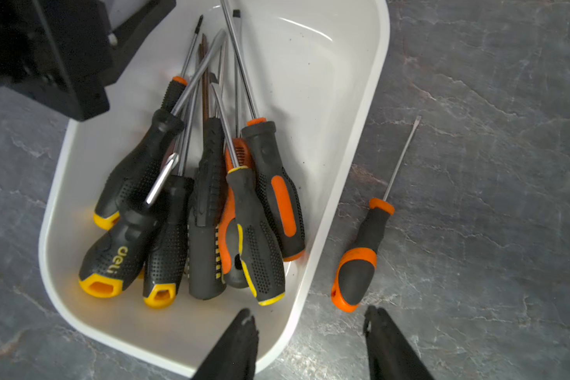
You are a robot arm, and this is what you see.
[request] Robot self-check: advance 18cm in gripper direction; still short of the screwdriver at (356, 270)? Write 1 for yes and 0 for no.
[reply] 0
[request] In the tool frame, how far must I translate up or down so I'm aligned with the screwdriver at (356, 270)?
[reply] 48mm down.
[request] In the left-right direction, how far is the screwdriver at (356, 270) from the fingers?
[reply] 32mm to the right.
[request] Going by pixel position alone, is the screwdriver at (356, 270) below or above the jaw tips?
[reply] Above.
